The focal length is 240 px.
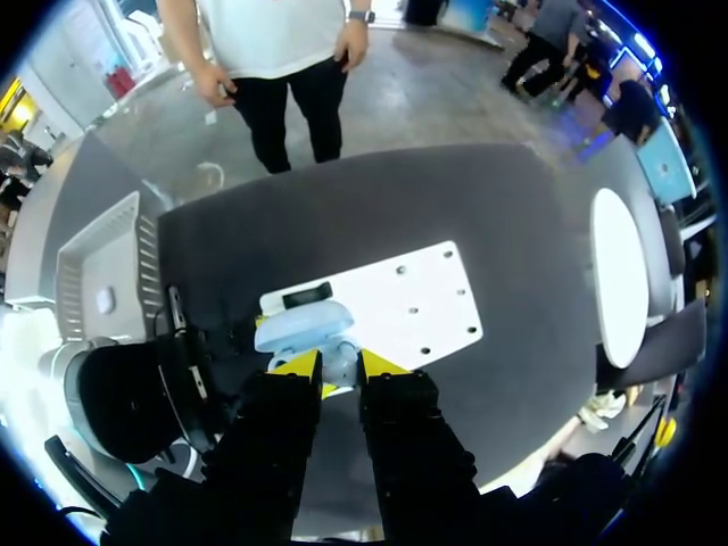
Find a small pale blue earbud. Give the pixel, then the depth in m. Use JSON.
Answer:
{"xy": [342, 349], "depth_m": 0.109}

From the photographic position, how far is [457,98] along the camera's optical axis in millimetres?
1292

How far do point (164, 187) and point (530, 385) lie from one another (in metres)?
1.867

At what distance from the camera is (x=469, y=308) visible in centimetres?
32.5

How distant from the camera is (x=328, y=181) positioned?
1.190 feet

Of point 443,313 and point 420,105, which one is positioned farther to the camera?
point 420,105

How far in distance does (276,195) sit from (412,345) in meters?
0.299

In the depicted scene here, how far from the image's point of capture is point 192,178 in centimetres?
115.7

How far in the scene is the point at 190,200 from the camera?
1123mm

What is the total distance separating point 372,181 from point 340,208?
0.071m

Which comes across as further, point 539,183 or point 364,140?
point 364,140

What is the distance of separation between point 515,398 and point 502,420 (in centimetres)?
4.5

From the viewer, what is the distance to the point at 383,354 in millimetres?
308

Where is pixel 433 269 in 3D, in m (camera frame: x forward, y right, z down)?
(0.335, 0.122, 0.005)

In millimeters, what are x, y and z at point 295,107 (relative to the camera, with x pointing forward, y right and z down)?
(1283, -350, -1016)

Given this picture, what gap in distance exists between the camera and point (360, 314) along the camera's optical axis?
317mm

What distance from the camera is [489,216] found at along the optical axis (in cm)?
36.6

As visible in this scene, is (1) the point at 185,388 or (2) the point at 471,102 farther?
(2) the point at 471,102

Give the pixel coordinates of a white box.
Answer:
(101,274)
